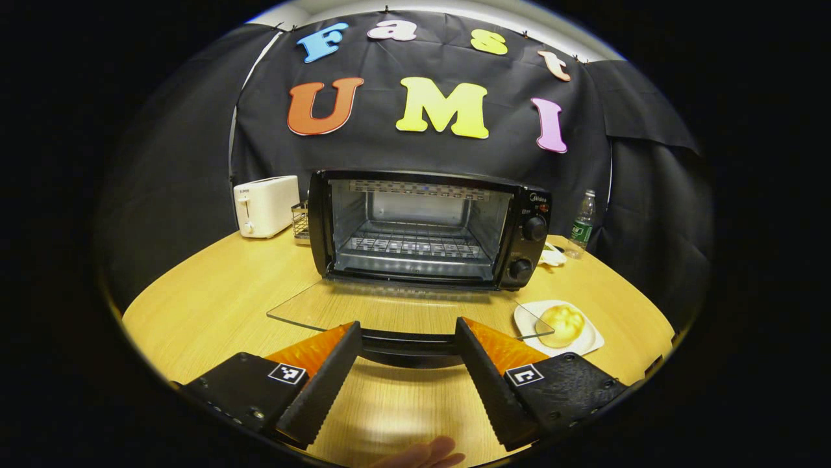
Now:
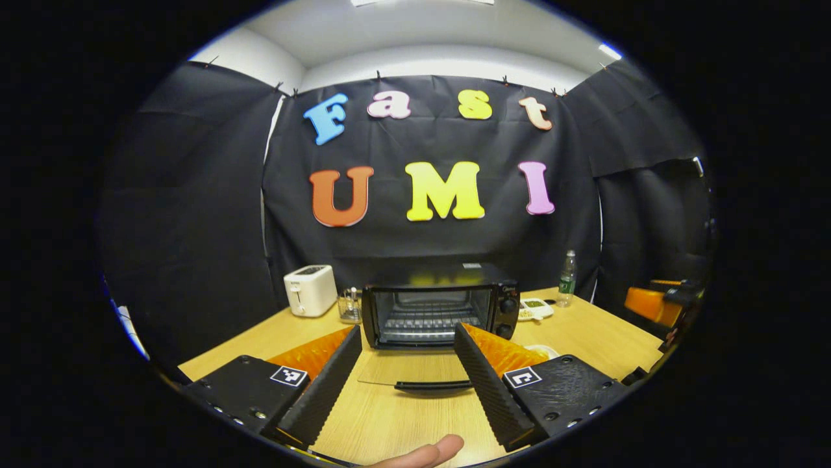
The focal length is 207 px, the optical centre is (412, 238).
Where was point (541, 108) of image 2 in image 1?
[561, 63]
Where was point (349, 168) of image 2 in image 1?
[336, 79]
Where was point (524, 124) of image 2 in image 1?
[541, 69]
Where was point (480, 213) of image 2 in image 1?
[483, 134]
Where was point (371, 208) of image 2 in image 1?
[355, 116]
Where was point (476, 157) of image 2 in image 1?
[485, 83]
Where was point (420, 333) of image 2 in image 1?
[396, 259]
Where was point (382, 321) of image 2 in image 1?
[342, 237]
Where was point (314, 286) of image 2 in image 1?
[267, 194]
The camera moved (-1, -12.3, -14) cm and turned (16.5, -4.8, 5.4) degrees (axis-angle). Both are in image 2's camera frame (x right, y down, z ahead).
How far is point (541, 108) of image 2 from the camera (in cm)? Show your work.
Same point in image 1: (561, 63)
Lens distortion: too large to triangulate
Depth ~ 77.1 cm
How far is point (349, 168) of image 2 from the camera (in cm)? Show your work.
Same point in image 1: (336, 79)
Lens distortion: too large to triangulate
Depth ~ 86.2 cm
